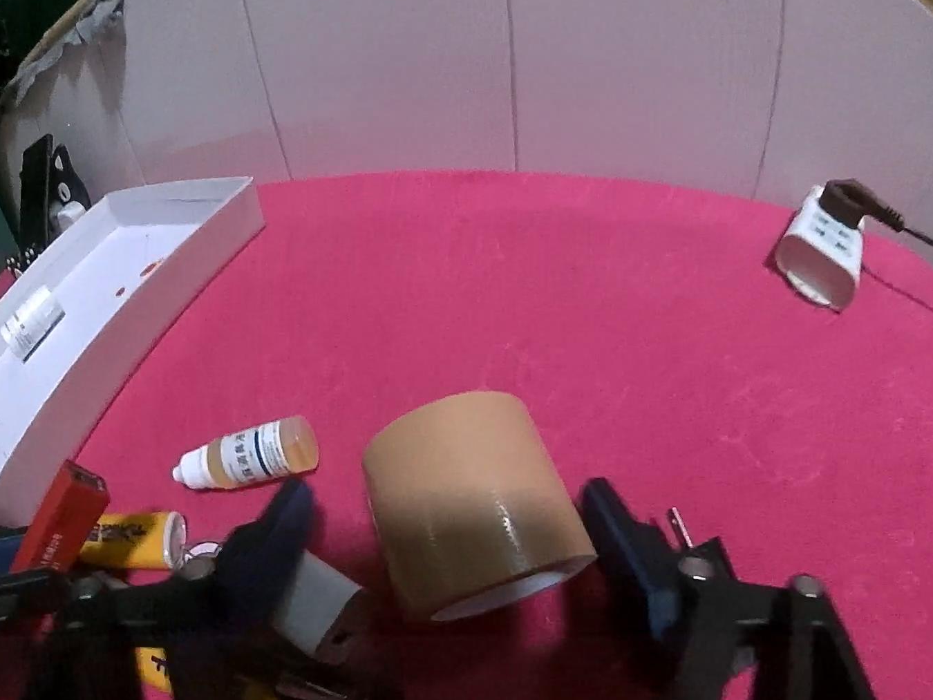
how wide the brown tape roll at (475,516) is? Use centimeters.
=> 4.6 cm.
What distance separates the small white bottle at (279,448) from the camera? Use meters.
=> 0.138 m.
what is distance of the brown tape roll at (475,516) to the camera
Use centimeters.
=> 8.6 cm.
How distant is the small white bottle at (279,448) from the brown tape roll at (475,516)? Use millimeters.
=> 82 mm.
